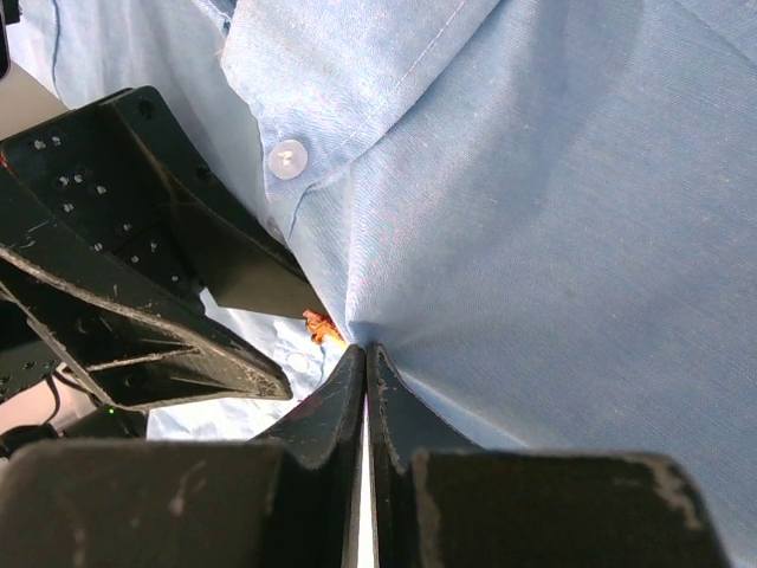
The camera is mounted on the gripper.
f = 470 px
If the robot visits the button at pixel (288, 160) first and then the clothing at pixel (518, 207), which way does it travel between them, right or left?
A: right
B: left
A
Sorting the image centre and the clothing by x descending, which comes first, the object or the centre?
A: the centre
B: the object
B
